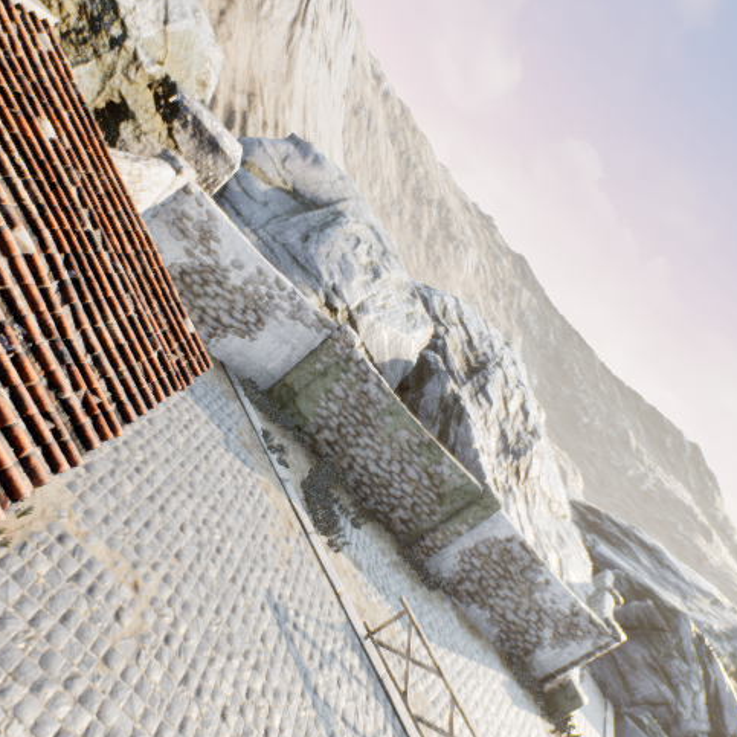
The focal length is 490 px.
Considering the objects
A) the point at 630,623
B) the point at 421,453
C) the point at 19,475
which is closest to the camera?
the point at 19,475

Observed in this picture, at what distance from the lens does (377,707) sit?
30.4ft

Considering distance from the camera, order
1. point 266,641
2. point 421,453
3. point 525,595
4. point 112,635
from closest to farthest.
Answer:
1. point 112,635
2. point 266,641
3. point 421,453
4. point 525,595

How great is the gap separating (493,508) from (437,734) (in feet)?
19.0

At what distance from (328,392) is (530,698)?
36.6 feet

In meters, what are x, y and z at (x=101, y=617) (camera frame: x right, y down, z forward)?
(-3.42, 3.17, 6.08)

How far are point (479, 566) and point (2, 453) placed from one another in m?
14.4

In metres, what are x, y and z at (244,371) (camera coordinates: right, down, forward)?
(-3.55, 0.08, 13.69)

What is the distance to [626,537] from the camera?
32.8 m

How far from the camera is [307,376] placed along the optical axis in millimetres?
13667

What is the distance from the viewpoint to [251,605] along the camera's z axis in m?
8.34

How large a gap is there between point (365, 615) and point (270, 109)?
31908 mm

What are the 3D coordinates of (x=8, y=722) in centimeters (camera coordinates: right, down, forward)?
(-356, 349, 465)

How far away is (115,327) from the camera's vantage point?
14.3ft

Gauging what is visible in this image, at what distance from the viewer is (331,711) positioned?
8254 millimetres

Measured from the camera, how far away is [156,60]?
11472 mm

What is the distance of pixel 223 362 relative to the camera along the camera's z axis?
13.4 meters

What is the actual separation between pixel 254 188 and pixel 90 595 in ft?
40.7

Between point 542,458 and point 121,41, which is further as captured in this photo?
point 542,458

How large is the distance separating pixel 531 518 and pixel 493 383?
5.97m

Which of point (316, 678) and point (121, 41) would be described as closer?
point (316, 678)

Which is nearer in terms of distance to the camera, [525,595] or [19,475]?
[19,475]

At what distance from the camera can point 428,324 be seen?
18.4 meters
